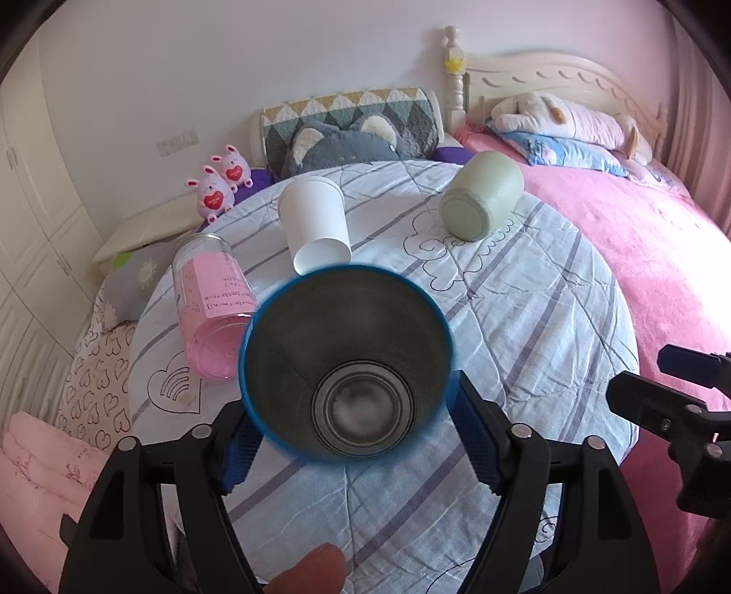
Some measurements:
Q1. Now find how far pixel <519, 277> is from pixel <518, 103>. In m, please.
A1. 1.128

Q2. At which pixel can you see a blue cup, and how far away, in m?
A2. <347, 366>, 0.125 meters

